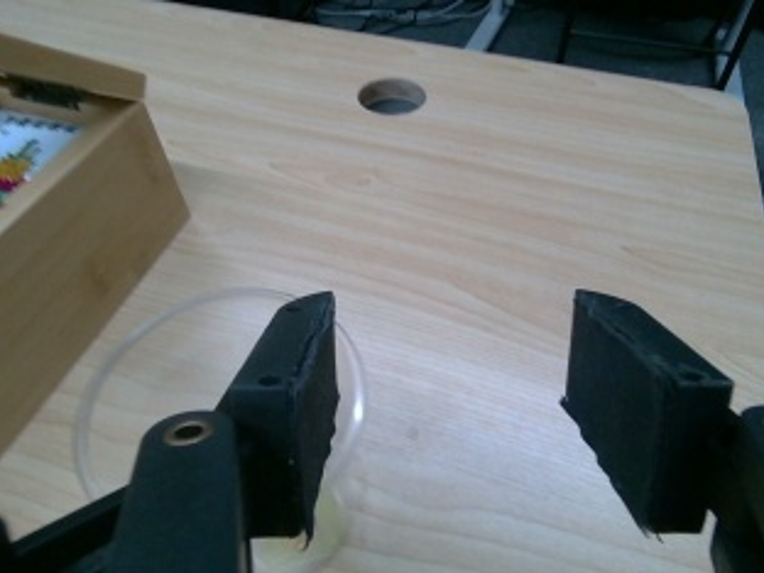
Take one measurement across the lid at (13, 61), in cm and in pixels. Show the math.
Real size ≈ 1.4 cm
Edge pixels: (9, 78), (19, 40)
Size in the image = √((19 - 9)² + (78 - 40)²) = 39 px
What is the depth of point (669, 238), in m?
0.302
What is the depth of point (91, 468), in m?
0.215
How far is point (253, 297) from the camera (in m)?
0.270
